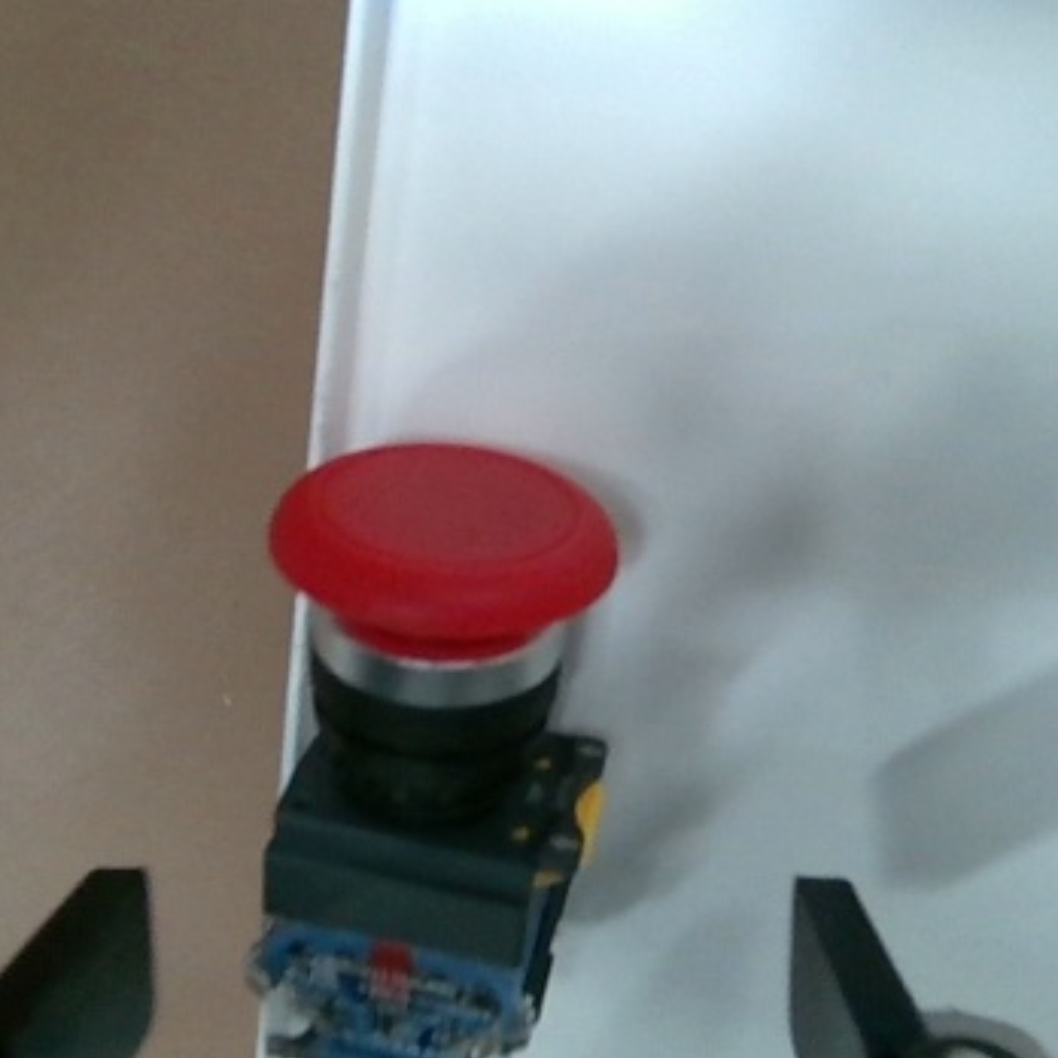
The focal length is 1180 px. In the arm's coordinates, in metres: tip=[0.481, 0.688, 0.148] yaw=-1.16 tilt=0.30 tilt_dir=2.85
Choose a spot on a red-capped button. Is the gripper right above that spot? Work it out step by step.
Red-capped button: pixel (436, 758)
Spot straight below the gripper: (546, 732)
Gap right in the image ≈ -0.015 m
Gap up in the image ≈ 0.004 m
Image right, in the arm's axes = (cos(yaw), sin(yaw)) = (cos(-1.16), sin(-1.16)) = (0.399, -0.917)
Image up, in the arm's axes = (-sin(yaw), cos(yaw)) = (0.917, 0.399)
Move = gap right · image right + gap up · image up = -0.015 · (0.399, -0.917) + 0.004 · (0.917, 0.399) = (-0.002, 0.015) m
New position = tip + move = (0.481, 0.688) + (-0.002, 0.015) = (0.479, 0.703) m
Distance to move = √((-0.002)² + 0.015²) = 0.015 m
Lined up (within 0.02 m)? 0.015 < 0.02, so yes
